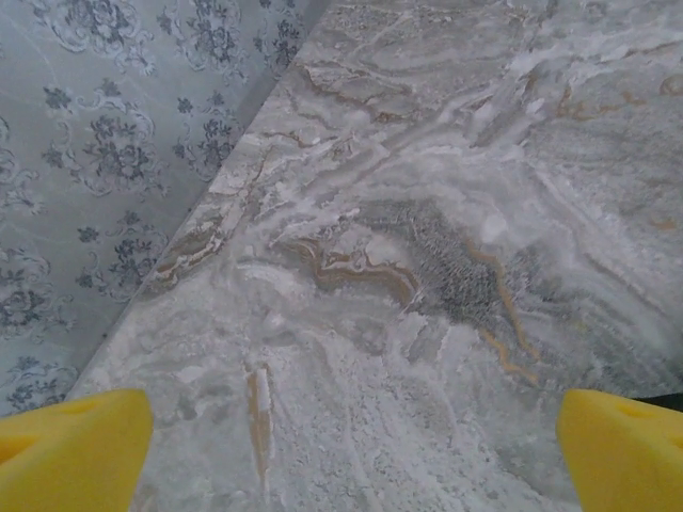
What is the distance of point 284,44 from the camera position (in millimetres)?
362

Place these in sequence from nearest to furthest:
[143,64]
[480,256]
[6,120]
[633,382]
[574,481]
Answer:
[574,481] < [633,382] < [480,256] < [6,120] < [143,64]

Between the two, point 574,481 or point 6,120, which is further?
point 6,120

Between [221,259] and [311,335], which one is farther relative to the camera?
[221,259]

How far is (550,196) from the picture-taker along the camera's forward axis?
0.631ft

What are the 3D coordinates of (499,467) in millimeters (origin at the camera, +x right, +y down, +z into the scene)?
(56, 78, 152)

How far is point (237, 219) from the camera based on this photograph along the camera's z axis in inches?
10.02

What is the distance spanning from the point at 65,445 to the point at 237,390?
139mm

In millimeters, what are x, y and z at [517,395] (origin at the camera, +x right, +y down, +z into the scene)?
(66, 54, 161)

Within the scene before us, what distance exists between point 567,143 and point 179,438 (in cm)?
23.7

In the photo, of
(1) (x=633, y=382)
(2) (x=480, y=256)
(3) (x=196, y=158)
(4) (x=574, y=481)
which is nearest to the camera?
(4) (x=574, y=481)

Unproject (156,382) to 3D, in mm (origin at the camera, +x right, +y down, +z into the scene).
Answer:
(-101, 67, 222)

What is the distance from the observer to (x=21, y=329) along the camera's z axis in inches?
10.15

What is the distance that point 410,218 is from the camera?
0.213 metres

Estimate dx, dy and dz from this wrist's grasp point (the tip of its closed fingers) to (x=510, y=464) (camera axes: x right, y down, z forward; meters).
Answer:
(0.059, 0.041, 0.059)

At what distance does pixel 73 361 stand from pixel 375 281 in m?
0.233

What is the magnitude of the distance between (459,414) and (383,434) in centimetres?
3.2

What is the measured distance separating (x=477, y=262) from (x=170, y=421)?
169 millimetres

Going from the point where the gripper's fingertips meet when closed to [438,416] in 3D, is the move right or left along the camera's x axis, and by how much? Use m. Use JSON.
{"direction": "right", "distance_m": 0.035}

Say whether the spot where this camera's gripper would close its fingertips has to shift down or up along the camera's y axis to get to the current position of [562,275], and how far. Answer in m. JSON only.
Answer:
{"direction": "up", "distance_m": 0.027}

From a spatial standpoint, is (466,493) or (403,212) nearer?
(466,493)

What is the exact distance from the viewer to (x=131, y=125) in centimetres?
27.7

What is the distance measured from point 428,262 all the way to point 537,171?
6.9 centimetres

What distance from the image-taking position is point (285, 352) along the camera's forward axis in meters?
0.203

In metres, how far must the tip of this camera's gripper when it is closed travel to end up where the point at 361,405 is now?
0.092

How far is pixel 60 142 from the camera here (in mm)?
245

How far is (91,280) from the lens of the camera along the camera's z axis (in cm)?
28.5
